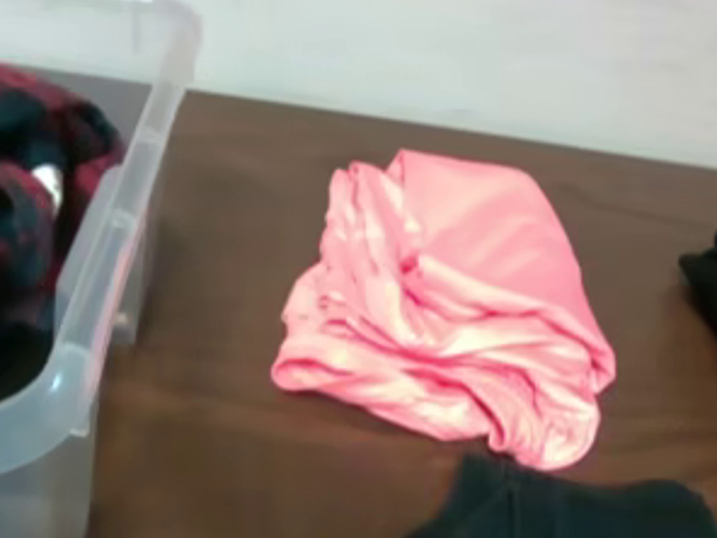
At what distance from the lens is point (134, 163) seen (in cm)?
23.1

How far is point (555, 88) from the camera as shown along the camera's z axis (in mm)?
620

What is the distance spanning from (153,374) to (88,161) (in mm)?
99

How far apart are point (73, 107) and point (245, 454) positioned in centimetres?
16.6

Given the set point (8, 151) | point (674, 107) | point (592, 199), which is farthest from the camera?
point (674, 107)

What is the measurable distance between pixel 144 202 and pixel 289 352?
0.144 m

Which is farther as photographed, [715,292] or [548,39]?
[548,39]

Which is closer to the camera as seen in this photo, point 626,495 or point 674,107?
point 626,495

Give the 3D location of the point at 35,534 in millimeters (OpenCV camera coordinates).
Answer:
(-80, 66, 182)

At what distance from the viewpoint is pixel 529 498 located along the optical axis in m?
0.291

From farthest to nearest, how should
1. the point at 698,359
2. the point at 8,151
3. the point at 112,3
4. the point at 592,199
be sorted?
the point at 592,199 → the point at 698,359 → the point at 112,3 → the point at 8,151

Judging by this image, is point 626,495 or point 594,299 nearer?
point 626,495

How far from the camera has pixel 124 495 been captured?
0.955ft

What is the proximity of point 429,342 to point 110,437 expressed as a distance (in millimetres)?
144

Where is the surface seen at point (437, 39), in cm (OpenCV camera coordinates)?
(5.5, -16.6, 59.8)

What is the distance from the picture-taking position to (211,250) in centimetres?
43.7

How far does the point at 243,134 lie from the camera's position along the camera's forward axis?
56.0 cm

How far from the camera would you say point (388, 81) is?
61.5 cm

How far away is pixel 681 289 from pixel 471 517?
25.9 cm

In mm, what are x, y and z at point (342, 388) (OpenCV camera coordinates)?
(-8, 53, 343)

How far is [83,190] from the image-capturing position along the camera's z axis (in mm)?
315

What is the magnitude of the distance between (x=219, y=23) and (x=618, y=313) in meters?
0.348

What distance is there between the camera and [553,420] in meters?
0.348
